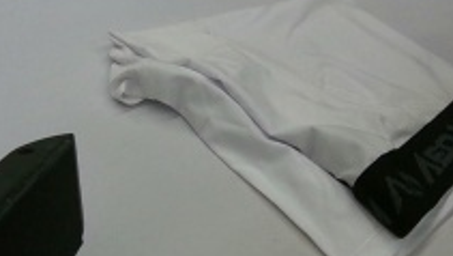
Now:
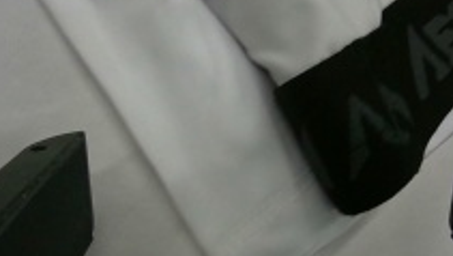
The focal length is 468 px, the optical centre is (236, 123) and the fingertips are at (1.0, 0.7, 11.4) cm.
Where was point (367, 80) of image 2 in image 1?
[392, 169]
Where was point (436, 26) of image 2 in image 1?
[431, 151]
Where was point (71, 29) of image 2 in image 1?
[253, 180]
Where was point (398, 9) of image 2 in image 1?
[407, 147]
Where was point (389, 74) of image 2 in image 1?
[404, 167]
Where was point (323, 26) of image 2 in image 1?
[365, 152]
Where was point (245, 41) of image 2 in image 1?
[332, 171]
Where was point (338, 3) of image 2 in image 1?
[370, 143]
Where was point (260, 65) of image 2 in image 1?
[342, 180]
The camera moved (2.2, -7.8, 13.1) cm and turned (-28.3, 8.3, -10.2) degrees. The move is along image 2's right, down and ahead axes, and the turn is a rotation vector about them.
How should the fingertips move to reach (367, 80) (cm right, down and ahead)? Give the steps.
Match in image 1: (392, 169)
Lens distortion: small
Without the rotation = (392, 169) rotated by (28.3, -8.3, 10.2) degrees = (337, -46)
Parallax in y = -46 - 80 = -126 px
Pixels from centre = -46 - 123 = -169 px
Depth = (focal length · move down - pixels from centre · move ahead) / parallax = (468 · (-7.8) - (-169) · 13.1) / (-126) = (-3650.4 - (-2213.9)) / (-126) = -1436.5 / (-126) = 11.4 cm
Right of the camera = (x - centre x) · depth / focal length = (367 - 236) · 11.4 / 468 = 3.2 cm
Down from the camera = (y - centre y) · depth / focal length = (80 - 123) · 11.4 / 468 = -1.0 cm
From the fingertips = (right, down, depth) - fingertips = (3.2, -1.0, 11.4) - (1.0, 0.7, 11.4) = (2.2, -1.7, 0.0) cm
Between the fingers? maybe
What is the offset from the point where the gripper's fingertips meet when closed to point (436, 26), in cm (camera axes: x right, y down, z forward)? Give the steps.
Match in image 1: (431, 151)
Lens distortion: small
Without the rotation = (431, 151) rotated by (28.3, -8.3, 10.2) degrees = (380, -57)
Parallax in y = -57 - 26 = -83 px
Pixels from centre = -57 - 123 = -180 px
Depth = (focal length · move down - pixels from centre · move ahead) / parallax = (468 · (-7.8) - (-180) · 13.1) / (-83) = (-3650.4 - (-2358)) / (-83) = -1292.4 / (-83) = 15.6 cm
Right of the camera = (x - centre x) · depth / focal length = (436 - 236) · 15.6 / 468 = 6.7 cm
Down from the camera = (y - centre y) · depth / focal length = (26 - 123) · 15.6 / 468 = -3.2 cm
From the fingertips = (right, down, depth) - fingertips = (6.7, -3.2, 15.6) - (1.0, 0.7, 11.4) = (5.7, -3.9, 4.2) cm
Between the fingers? no
